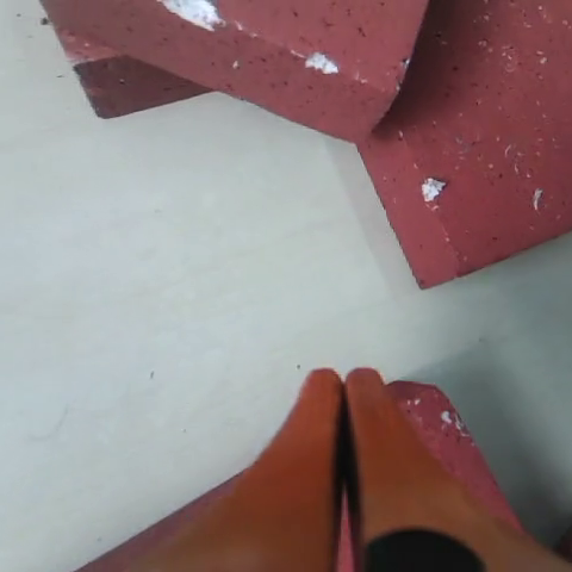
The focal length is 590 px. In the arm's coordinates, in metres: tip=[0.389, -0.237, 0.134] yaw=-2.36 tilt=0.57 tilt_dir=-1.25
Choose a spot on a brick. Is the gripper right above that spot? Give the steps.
Brick: at (543, 116)
Spot straight below the gripper: (251, 379)
Gap right in the picture ≈ 0.113 m
Gap up in the picture ≈ 0.110 m
Picture right, in the arm's axes = (cos(yaw), sin(yaw)) = (cos(-2.36), sin(-2.36)) = (-0.710, -0.704)
Picture up, in the arm's axes = (-sin(yaw), cos(yaw)) = (0.704, -0.710)
Move = gap right × picture right + gap up × picture up = 0.113 × (-0.710, -0.704) + 0.110 × (0.704, -0.710) = (-0.003, -0.158) m
Target = tip + move = (0.389, -0.237) + (-0.003, -0.158) = (0.386, -0.395) m
Length of the move = √((-0.003)² + (-0.158)²) = 0.158 m
Lined up (within 0.02 m)? 0.158 ≥ 0.02, so no
